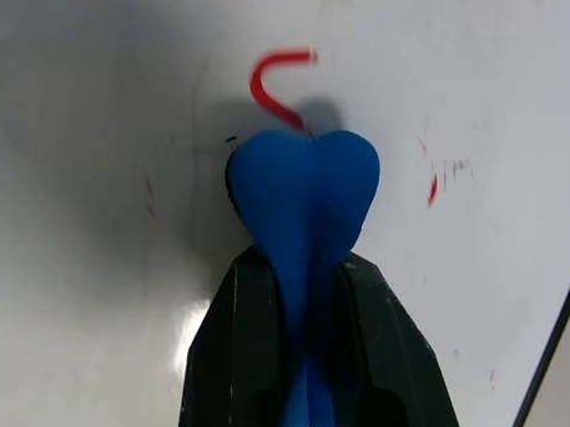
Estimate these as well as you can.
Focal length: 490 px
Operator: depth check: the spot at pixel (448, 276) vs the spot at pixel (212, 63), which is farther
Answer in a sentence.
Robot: Of the spot at pixel (448, 276) and the spot at pixel (212, 63), the one sitting further away is the spot at pixel (448, 276).
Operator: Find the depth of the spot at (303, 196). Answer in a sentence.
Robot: The spot at (303, 196) appears at a camera distance of 10.8 centimeters.
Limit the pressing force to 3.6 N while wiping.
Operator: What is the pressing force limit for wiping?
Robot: 3.6 N
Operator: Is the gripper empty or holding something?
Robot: Holding
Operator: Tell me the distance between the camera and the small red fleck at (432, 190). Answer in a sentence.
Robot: The range from the camera to the small red fleck at (432, 190) is 14.1 centimeters.
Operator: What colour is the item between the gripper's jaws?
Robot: Blue
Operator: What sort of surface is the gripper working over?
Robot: A smooth, whitish, marked surface
